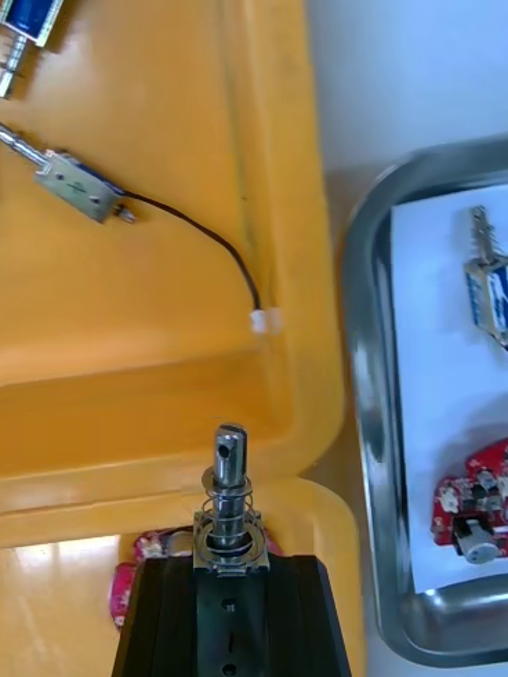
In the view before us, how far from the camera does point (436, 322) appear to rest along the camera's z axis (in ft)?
0.784

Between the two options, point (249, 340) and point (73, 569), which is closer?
point (249, 340)

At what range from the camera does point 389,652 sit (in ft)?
1.052

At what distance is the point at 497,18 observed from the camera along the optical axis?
19.7cm

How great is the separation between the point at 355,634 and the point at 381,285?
14.0cm

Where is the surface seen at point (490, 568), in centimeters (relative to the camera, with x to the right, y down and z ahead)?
(12.6, 12.2, 29.7)

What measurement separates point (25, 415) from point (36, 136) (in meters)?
0.110

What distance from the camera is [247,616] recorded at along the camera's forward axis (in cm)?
9.7

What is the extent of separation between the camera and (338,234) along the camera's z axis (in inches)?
8.70

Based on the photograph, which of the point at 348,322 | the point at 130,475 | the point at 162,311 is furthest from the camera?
the point at 162,311

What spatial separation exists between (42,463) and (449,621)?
9.03 inches

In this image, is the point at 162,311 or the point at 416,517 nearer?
the point at 162,311

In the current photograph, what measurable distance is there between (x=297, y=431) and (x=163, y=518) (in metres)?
0.058

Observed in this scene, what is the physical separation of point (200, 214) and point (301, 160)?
3.02 inches

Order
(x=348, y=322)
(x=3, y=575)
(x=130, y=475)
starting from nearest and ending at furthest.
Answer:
(x=130, y=475), (x=348, y=322), (x=3, y=575)

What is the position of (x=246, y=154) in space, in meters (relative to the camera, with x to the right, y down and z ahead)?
(-0.003, -0.069, 0.201)

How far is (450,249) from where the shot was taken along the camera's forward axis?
22.6 cm

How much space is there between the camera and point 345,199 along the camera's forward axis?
219 millimetres

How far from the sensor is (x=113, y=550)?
27.7 centimetres

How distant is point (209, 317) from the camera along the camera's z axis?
0.233 m

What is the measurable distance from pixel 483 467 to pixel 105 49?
23.8 centimetres

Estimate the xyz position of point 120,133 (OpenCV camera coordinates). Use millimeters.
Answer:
(-51, -78, 201)

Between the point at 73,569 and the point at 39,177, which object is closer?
the point at 39,177
